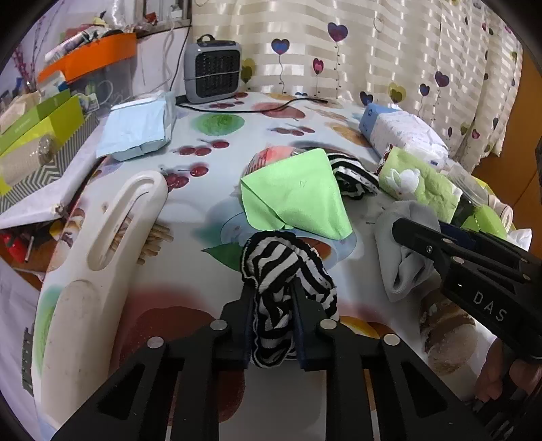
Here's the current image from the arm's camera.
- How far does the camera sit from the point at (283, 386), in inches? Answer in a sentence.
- In camera coordinates, the point at (283, 386) has a depth of 3.8in.
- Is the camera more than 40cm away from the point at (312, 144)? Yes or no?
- No
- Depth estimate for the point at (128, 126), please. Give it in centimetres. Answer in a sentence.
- Seen from the camera, the point at (128, 126) lies at a depth of 17.5cm.
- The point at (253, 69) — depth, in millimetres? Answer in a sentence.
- Relative to the camera, the point at (253, 69) sits at a depth of 411mm.
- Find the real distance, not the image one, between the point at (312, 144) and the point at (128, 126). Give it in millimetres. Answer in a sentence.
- Going straight from the point at (312, 144) to the point at (128, 126) covers 233mm.
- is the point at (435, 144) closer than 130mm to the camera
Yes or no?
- No
